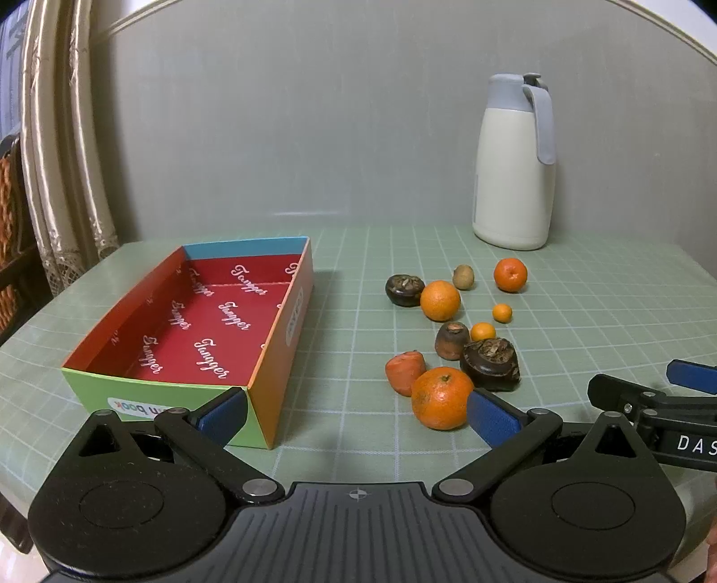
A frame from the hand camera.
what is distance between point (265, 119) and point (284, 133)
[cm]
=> about 4.4 cm
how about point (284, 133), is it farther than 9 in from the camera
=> yes
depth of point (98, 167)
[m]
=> about 0.502 m
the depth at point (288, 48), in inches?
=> about 16.9 in
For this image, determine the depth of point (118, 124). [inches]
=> about 19.8 in
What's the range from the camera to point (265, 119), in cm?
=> about 50.1 cm
